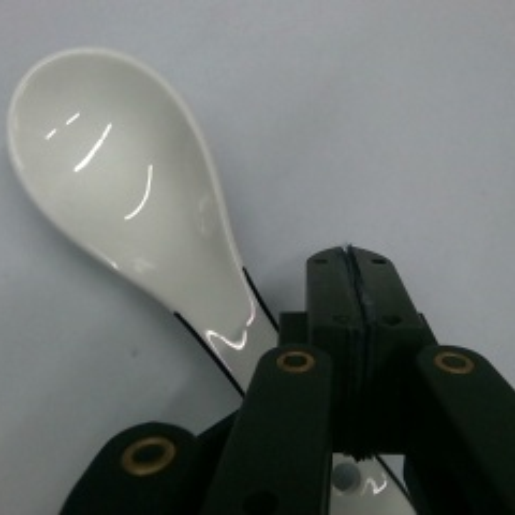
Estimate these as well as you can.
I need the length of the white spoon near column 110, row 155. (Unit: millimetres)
Best guess, 72 millimetres.
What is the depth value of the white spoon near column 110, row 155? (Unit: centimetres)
The camera is 10.5 centimetres from the white spoon near column 110, row 155.
